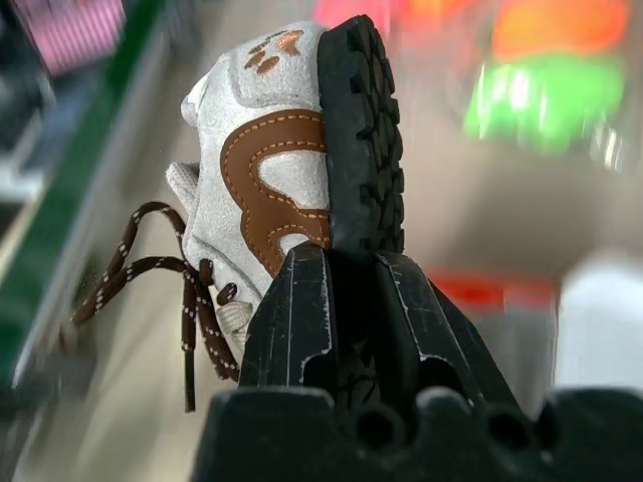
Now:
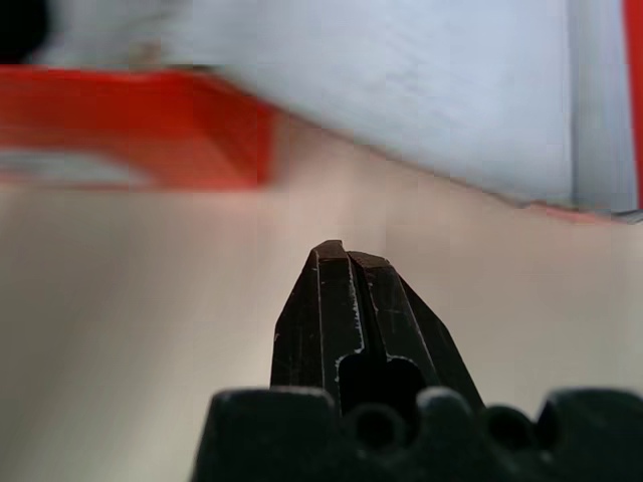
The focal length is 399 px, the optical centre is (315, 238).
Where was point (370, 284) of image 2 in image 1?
on the gripper
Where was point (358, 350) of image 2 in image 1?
on the gripper
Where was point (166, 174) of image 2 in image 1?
out of view
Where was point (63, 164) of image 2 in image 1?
out of view
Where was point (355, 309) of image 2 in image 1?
on the gripper
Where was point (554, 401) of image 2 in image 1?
on the gripper
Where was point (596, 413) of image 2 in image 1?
on the gripper
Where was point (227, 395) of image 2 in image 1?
on the gripper
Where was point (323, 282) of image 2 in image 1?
on the gripper
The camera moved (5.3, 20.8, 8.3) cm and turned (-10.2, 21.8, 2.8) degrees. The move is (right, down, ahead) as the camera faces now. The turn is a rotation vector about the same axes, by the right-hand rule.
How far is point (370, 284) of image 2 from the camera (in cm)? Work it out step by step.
Same point in image 1: it moves with the camera, so can't triangulate
Estimated depth ≈ 7.4 cm
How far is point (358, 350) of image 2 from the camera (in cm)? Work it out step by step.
Same point in image 1: it moves with the camera, so can't triangulate
Estimated depth ≈ 6.1 cm
